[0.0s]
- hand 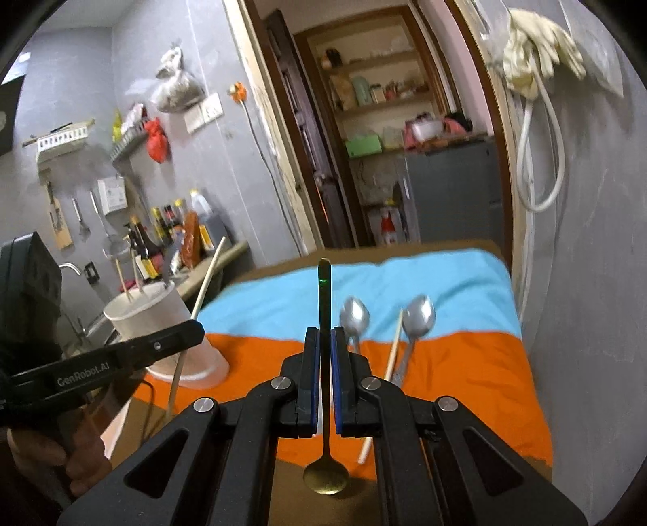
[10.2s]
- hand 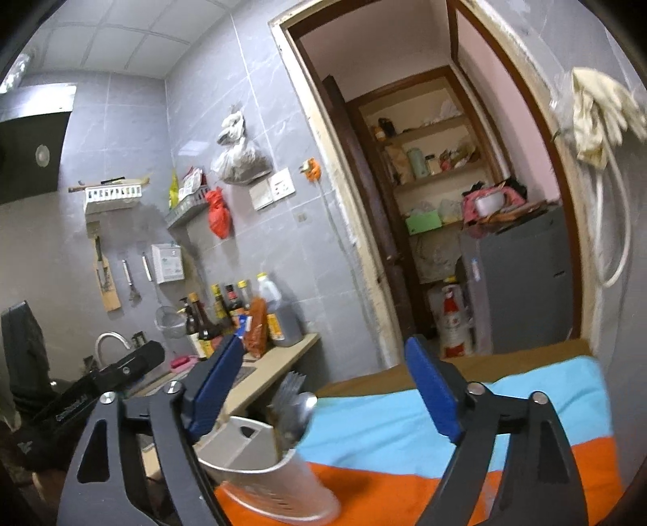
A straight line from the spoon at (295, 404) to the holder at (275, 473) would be 7 centimetres long.
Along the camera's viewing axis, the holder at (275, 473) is 15 centimetres out.
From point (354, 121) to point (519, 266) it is 161 centimetres.
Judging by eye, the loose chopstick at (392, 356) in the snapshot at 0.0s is 24 centimetres from the camera.
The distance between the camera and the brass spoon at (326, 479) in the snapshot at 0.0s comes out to 9 centimetres.
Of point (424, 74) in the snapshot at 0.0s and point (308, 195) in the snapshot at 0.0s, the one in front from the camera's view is point (308, 195) in the snapshot at 0.0s.
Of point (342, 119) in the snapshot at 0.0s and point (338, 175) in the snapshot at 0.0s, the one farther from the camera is point (342, 119) in the snapshot at 0.0s.
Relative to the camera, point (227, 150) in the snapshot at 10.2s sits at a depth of 75 centimetres.
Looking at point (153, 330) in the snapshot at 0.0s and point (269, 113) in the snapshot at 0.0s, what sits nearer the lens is point (153, 330) in the snapshot at 0.0s.
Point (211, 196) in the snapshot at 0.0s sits 83 centimetres from the camera.
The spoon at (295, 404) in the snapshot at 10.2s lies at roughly 19 centimetres from the camera.
